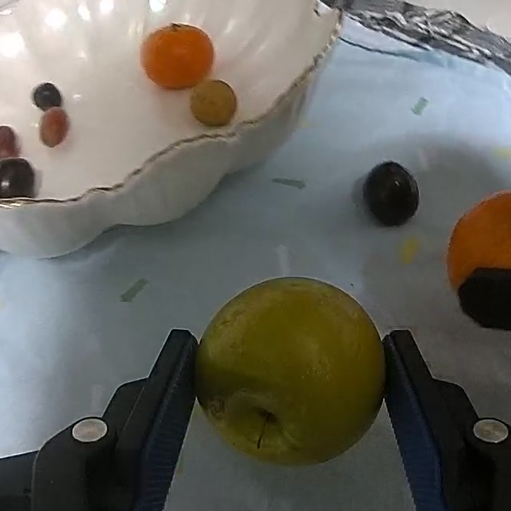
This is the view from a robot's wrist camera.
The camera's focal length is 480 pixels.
Operator: Which way should the camera pan to bring the white scalloped bowl at (x=95, y=18) to the middle of the frame: right or left?
Robot: left
Operator: Which side edge of the image is the white scalloped bowl at (x=95, y=18) not close to, left or right?
Robot: right
